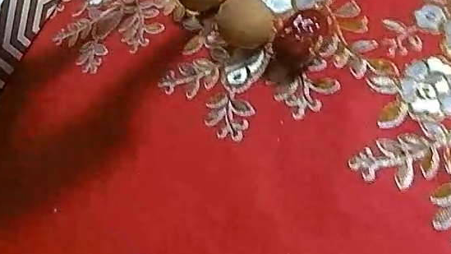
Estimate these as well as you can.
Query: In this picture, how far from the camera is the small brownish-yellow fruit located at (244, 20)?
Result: 20.9 centimetres
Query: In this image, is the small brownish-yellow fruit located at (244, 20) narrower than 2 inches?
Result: Yes
